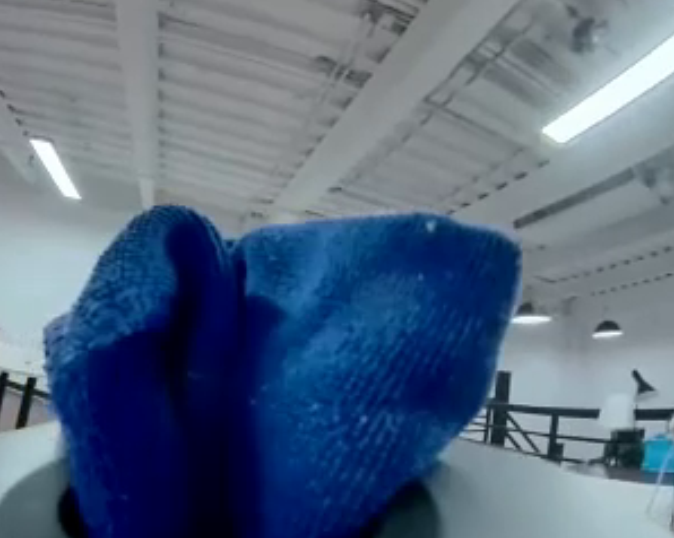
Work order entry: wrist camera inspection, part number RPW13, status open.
Question: Which is the far one, point (x=229, y=32) or point (x=182, y=141)?
Answer: point (x=182, y=141)

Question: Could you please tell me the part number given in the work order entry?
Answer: RPW13

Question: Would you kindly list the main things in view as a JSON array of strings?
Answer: ["blue cloth", "white table surface", "ceiling lights", "hanging lamps", "ceiling beams", "dark railing", "white walls"]

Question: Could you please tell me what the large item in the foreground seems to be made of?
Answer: Soft, textured fabric, like terry cloth

Question: Point (x=55, y=299) is it farther from camera than the cloth located at (x=268, y=380)?
Answer: yes

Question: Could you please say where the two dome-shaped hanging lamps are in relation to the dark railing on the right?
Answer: The two hanging lamps are above the dark railing.

Question: Estimate the distance between the camera and point (x=12, y=118).
Answer: about 7.1 ft

